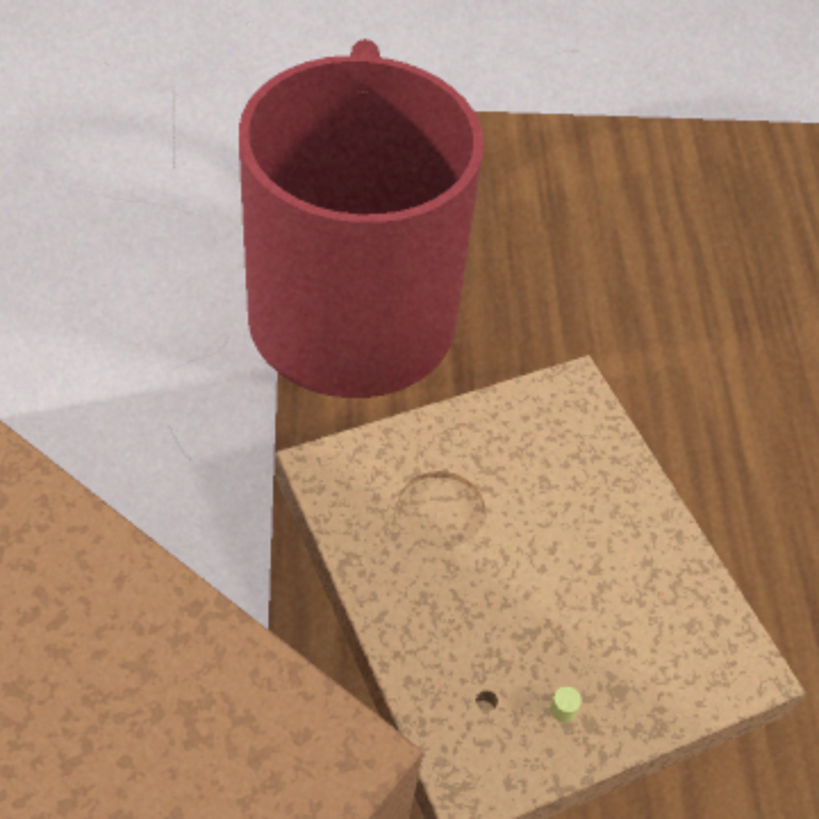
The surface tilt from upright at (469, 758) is 90°.
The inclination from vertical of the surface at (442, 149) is 0°.
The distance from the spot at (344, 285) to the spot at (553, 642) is 12 cm.
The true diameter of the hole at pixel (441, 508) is 3 cm.
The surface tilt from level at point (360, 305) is 90°.
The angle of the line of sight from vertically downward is 36°.
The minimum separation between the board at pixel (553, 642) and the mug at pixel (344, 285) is 2 cm.
